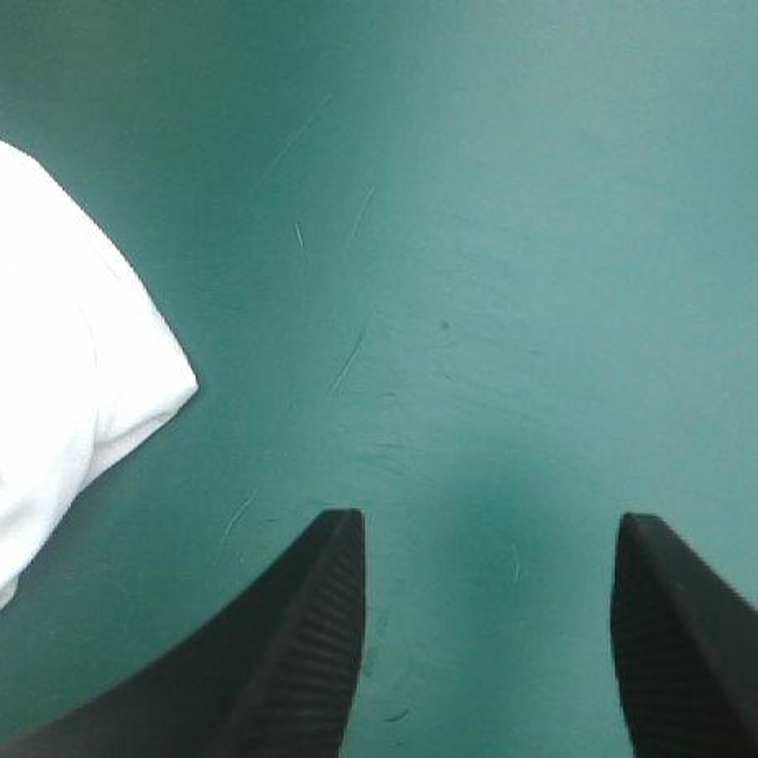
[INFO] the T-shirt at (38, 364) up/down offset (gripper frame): Down: 0.047 m
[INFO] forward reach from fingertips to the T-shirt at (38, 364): 0.206 m
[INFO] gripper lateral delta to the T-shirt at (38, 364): Left: 0.181 m
